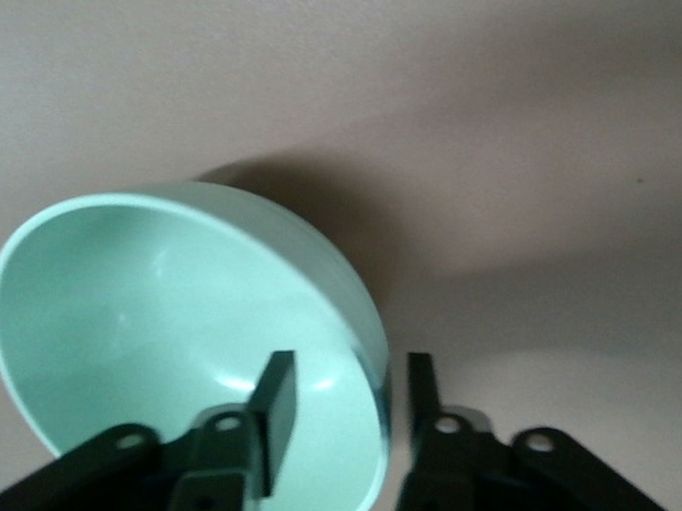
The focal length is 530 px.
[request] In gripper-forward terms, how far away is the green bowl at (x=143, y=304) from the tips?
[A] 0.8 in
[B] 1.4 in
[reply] B
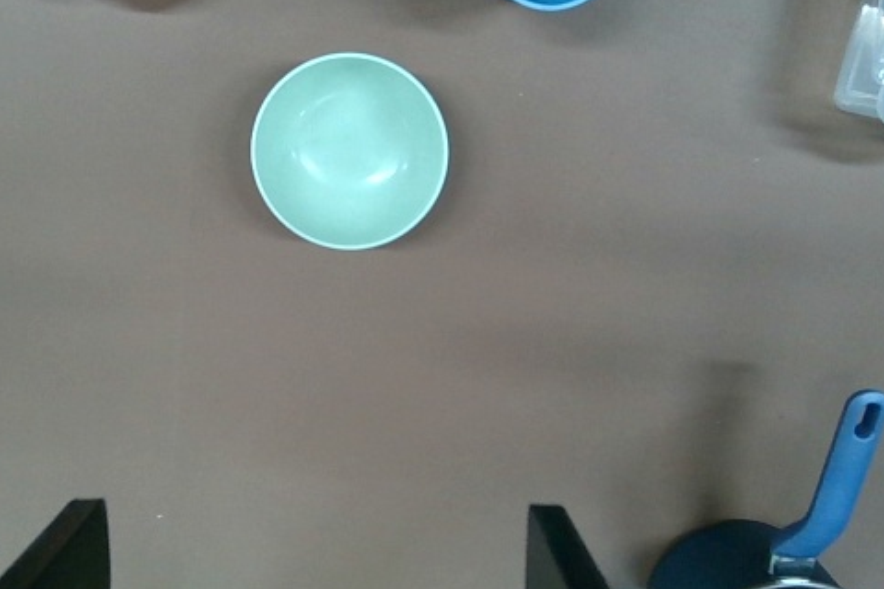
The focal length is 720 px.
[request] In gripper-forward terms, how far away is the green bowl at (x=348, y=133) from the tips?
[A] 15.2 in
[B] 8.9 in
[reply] A
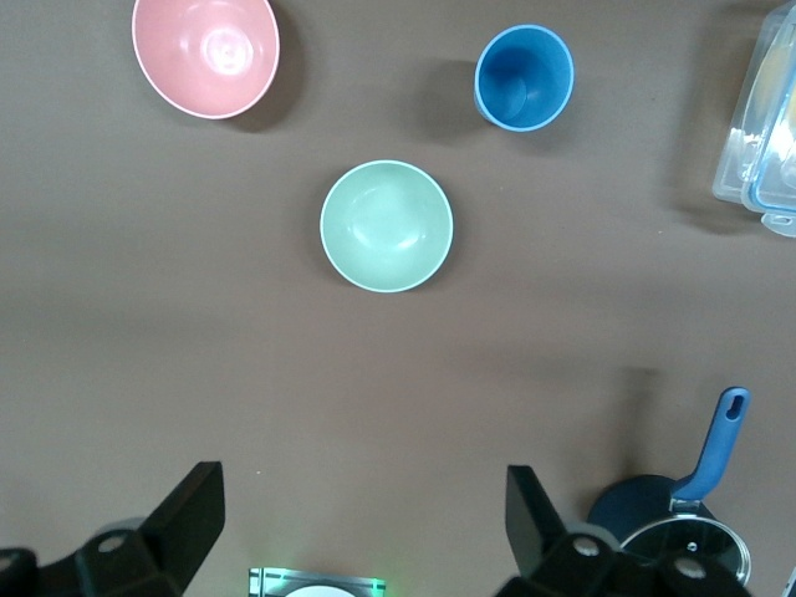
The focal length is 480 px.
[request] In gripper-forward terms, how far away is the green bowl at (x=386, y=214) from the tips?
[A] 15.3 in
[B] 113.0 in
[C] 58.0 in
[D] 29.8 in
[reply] A
